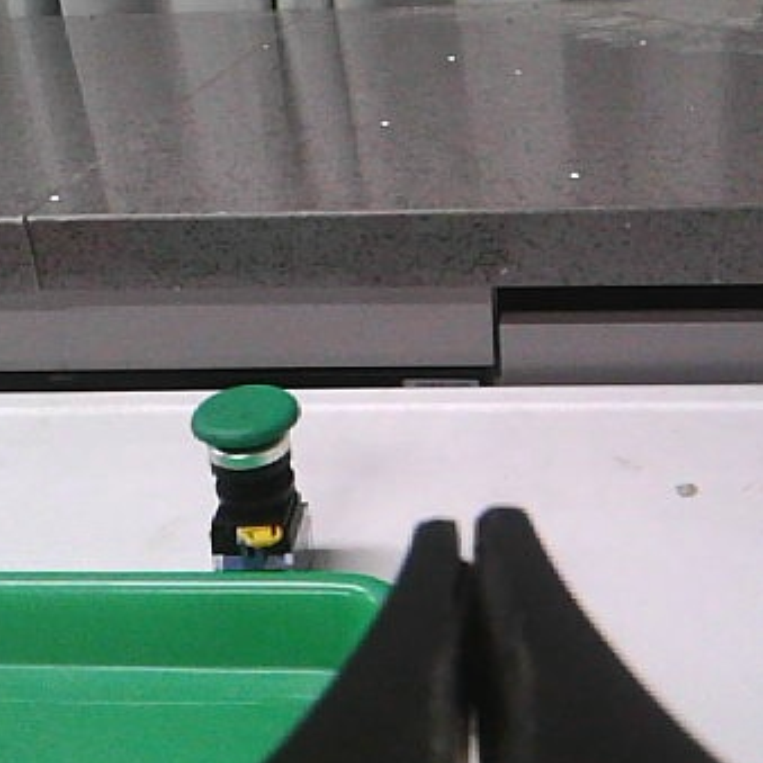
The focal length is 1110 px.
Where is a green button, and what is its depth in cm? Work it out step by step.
Position in the image: (246, 417)
Edge pixels: (192, 418), (298, 418)
Size in the image = 298 − 192 = 106 px
True size ≈ 3.7 cm
Distance from the camera = focal length × true size ÷ size in the image = 1110 × 3.7 ÷ 106 = 38.7 cm
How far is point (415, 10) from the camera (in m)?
1.002
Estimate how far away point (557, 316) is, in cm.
55.5
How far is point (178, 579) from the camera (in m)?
0.391
